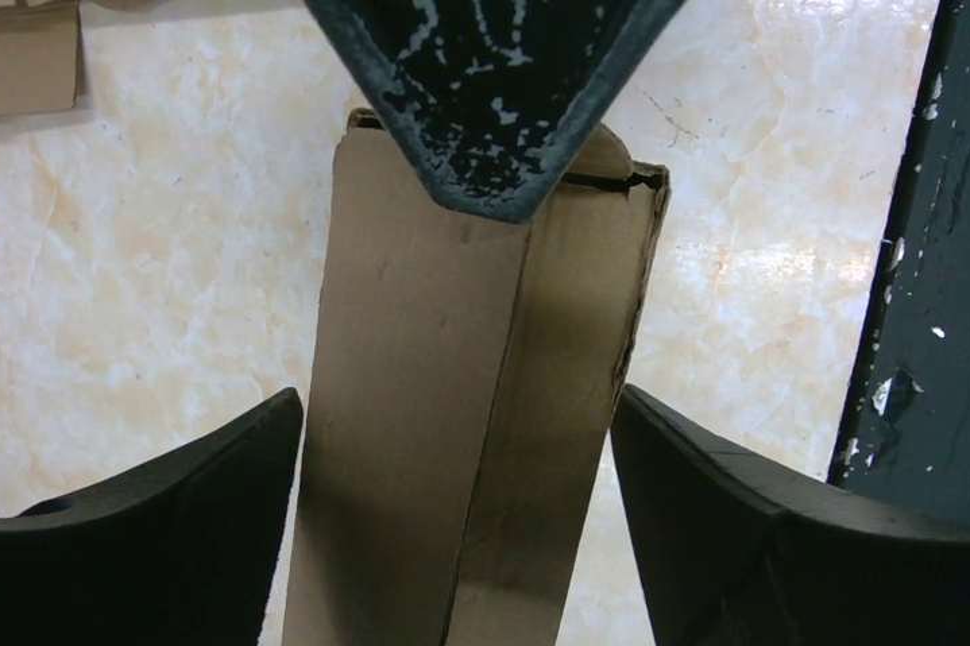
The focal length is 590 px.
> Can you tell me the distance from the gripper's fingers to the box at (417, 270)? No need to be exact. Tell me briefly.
Close to 6 cm.
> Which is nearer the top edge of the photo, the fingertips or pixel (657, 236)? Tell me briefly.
Pixel (657, 236) is nearer the top of the photo than the fingertips.
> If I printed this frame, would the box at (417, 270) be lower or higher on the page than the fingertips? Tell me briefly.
In the frame, the box at (417, 270) appears higher than the fingertips.
